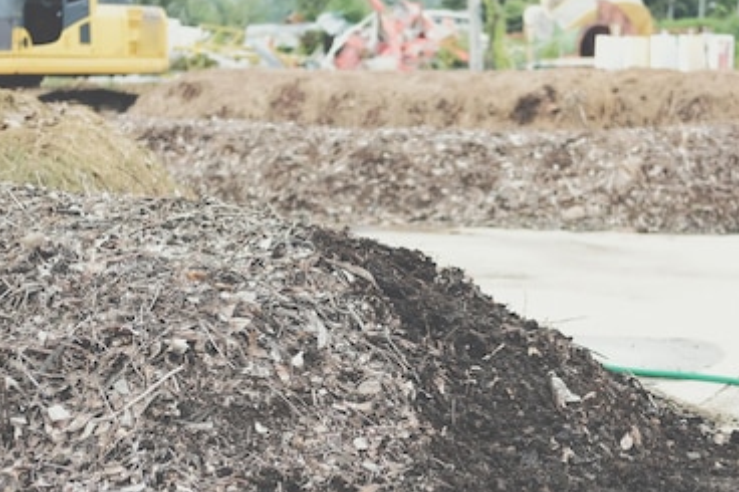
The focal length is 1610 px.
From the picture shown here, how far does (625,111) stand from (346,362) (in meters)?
15.7

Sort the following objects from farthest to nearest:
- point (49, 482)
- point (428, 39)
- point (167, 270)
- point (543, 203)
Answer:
point (428, 39) > point (543, 203) > point (167, 270) > point (49, 482)

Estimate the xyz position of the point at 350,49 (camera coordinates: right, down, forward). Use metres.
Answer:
(-0.43, -4.45, 36.66)

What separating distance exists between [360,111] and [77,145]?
12702mm

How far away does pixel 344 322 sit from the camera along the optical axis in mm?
5862

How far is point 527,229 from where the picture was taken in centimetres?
1423

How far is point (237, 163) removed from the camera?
16.3 metres

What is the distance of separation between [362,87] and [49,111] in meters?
13.0

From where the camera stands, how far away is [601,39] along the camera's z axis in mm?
27743

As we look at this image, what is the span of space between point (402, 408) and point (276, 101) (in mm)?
18515

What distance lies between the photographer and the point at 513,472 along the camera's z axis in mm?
5493

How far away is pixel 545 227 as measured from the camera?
1428 cm

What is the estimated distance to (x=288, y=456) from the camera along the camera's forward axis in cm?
518

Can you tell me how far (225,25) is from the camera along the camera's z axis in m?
47.2

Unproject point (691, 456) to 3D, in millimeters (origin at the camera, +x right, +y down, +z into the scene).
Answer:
(1274, 833, 6319)

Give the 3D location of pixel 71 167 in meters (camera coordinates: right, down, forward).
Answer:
(-1.82, -0.48, 9.90)

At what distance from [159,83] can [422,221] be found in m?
13.3

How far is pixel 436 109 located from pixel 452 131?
5.35m

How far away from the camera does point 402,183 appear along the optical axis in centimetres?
1535

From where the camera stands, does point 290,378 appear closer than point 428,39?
Yes

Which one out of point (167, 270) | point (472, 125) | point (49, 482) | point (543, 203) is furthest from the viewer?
point (472, 125)

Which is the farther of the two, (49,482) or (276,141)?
(276,141)

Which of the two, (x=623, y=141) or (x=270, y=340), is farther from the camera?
(x=623, y=141)
